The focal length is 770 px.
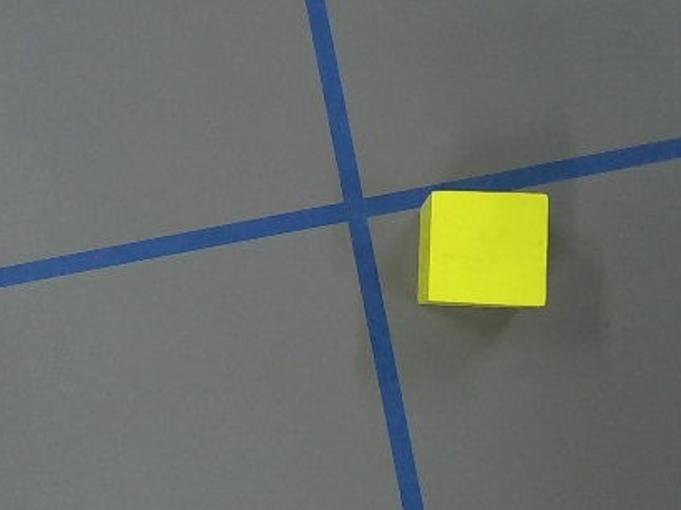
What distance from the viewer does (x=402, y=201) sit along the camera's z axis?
39.0 cm

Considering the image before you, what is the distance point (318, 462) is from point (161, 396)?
0.09 meters

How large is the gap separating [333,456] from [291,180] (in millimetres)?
140

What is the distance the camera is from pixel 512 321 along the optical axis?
0.39m

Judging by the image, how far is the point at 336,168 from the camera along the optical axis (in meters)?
0.39

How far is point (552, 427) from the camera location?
1.259 ft

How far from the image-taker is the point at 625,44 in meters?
0.40

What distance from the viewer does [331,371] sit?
1.261 ft

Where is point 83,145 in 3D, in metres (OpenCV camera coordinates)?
(-0.132, -0.056, 0.391)

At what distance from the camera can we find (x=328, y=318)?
386 millimetres

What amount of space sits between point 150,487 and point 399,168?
20.3 centimetres

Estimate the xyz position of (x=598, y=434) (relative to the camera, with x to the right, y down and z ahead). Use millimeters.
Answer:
(126, 88, 384)

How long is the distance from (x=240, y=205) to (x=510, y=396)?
0.541 ft

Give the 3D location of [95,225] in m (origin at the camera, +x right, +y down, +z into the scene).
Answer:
(-0.125, -0.015, 0.388)

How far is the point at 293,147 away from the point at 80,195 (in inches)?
4.40

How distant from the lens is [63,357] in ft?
1.26

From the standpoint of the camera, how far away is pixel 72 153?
0.39 meters

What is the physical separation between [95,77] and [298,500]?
239mm
